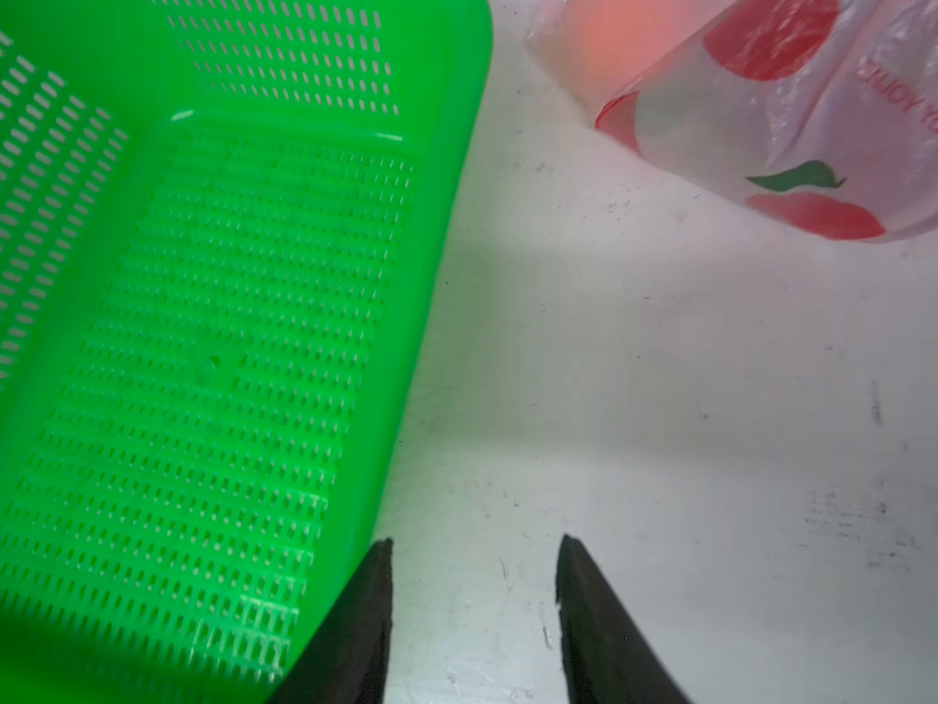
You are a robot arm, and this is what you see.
In image coordinates, the gripper lies on the following side of the fruit seen at <773, 30>: left.
The sideways direction that takes the gripper away from the plastic bag seen at <857, 85> is left.
